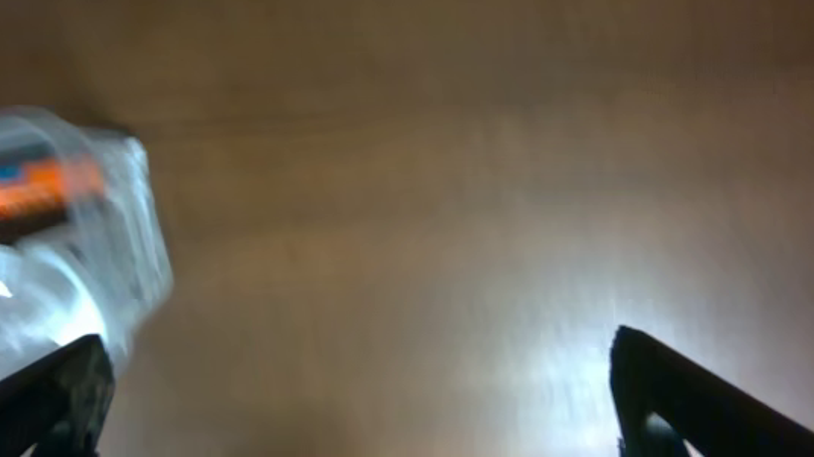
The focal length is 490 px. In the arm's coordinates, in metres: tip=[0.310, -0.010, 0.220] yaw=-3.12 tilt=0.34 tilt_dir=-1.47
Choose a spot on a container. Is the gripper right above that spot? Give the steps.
Container: pixel (105, 267)
Going straight down, the gripper lands at: (354, 202)
Error right in the image: about -0.120 m
Error up in the image: about -0.021 m
Image right, in the arm's axes = (cos(yaw), sin(yaw)) = (cos(-3.12), sin(-3.12)) = (-1.000, -0.022)
Image up, in the arm's axes = (-sin(yaw), cos(yaw)) = (0.022, -1.000)
Move = error right * image right + error up * image up = -0.120 * (-1.000, -0.022) + (-0.021) * (0.022, -1.000) = (0.120, 0.024) m
Goal = tip + move = (0.310, -0.010) + (0.120, 0.024) = (0.430, 0.014) m
Distance to move = sqrt(0.120^2 + 0.024^2) = 0.122 m
Lined up (within 0.02 m)? 0.122 >= 0.02, so no
